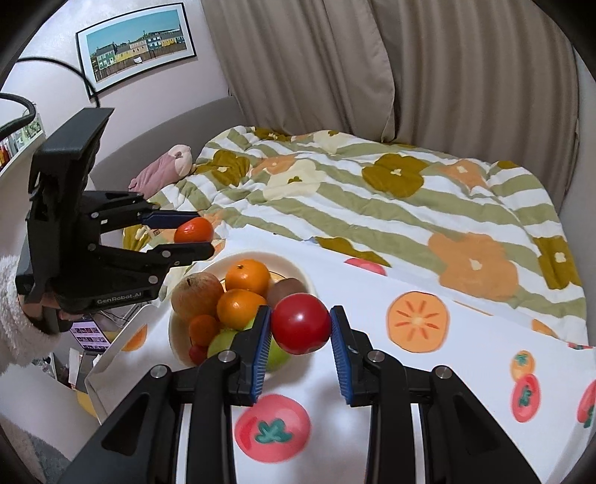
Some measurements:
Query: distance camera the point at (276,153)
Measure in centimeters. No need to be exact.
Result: I'd estimate 115cm.
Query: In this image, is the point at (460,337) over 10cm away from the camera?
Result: yes
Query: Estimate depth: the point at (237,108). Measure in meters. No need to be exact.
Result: Roughly 1.31m.
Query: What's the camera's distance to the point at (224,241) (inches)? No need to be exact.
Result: I'd estimate 16in.
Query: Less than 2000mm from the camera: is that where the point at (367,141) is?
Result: yes
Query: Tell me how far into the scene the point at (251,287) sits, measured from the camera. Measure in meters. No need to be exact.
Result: It's about 0.27m away.
